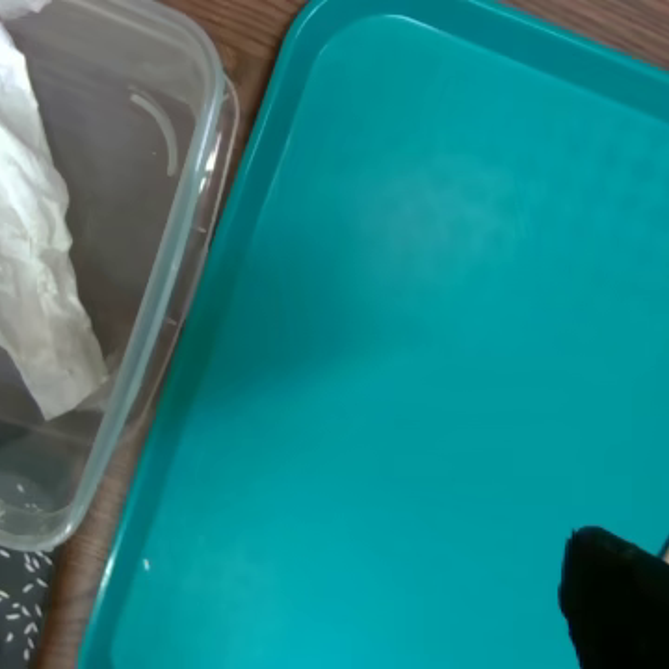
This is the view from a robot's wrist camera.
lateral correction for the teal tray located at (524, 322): right
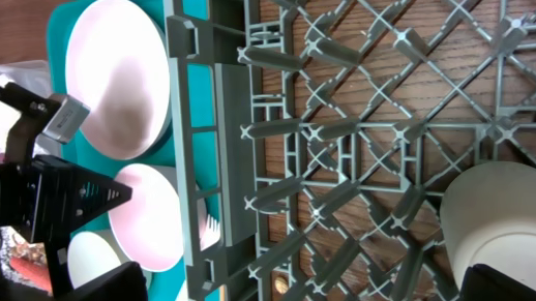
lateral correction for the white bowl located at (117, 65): left
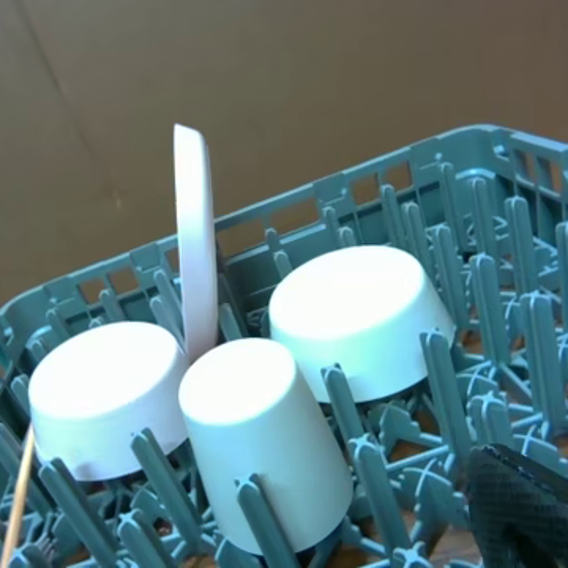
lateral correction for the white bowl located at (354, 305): right
